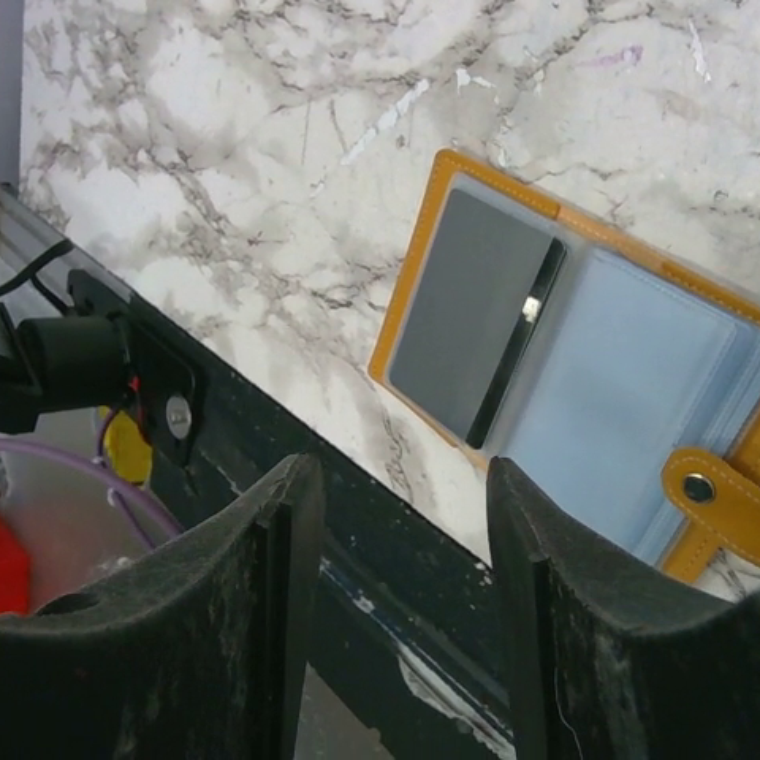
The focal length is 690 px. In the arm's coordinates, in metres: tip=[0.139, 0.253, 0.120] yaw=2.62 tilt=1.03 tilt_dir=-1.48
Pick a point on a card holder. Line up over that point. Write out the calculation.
Card holder: pixel (537, 300)
Where the gripper would land: (618, 420)
Offset right in the image: about -0.031 m
Offset up in the image: about 0.038 m
Image right, in the arm's axes = (cos(yaw), sin(yaw)) = (cos(2.62), sin(2.62)) = (-0.867, 0.498)
Image up, in the arm's axes = (-sin(yaw), cos(yaw)) = (-0.498, -0.867)
Move = offset right * image right + offset up * image up = -0.031 * (-0.867, 0.498) + 0.038 * (-0.498, -0.867) = (0.008, -0.048) m
Target = tip + move = (0.139, 0.253) + (0.008, -0.048) = (0.147, 0.205) m
Length of the move = sqrt(0.008^2 + (-0.048)^2) = 0.049 m
Lined up already (within 0.02 m)? 0.049 >= 0.02, so no
